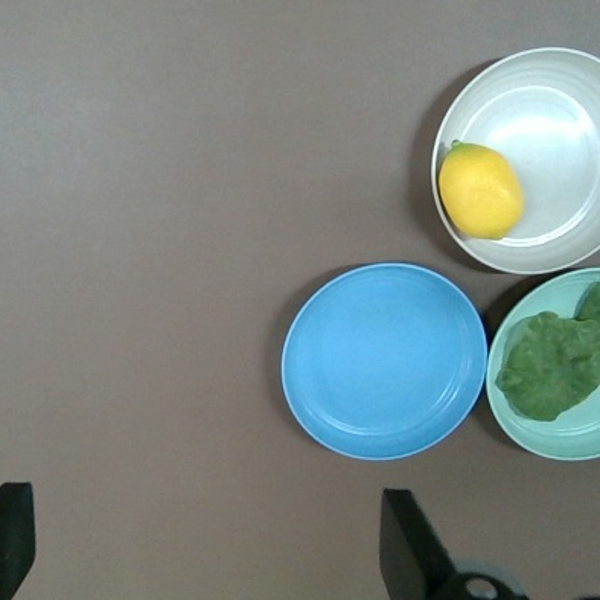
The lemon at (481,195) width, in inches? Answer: about 2.6 inches
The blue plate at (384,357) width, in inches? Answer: about 7.6 inches
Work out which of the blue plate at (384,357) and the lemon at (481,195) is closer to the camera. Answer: the lemon
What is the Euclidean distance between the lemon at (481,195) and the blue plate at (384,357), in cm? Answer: about 17.8 centimeters
